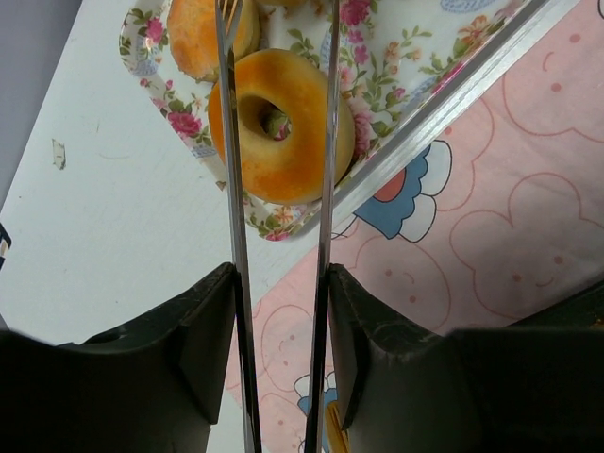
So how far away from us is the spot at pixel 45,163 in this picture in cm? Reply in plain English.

The spot at pixel 45,163 appears at a camera distance of 38.4 cm.

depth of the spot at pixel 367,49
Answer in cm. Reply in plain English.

The distance between the camera and the spot at pixel 367,49 comes out to 21.0 cm.

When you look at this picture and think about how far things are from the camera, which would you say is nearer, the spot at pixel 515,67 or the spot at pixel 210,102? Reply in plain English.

Of the spot at pixel 515,67 and the spot at pixel 210,102, the camera is closer to the spot at pixel 515,67.

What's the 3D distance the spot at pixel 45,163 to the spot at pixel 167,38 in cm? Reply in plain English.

The vector from the spot at pixel 45,163 to the spot at pixel 167,38 has a length of 20.9 cm.

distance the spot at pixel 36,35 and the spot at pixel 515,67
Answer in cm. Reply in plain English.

The segment joining the spot at pixel 36,35 and the spot at pixel 515,67 has a length of 39.0 cm.

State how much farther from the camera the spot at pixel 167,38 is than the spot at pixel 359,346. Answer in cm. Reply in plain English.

Depth-wise, the spot at pixel 167,38 exceeds the spot at pixel 359,346 by 19.7 cm.

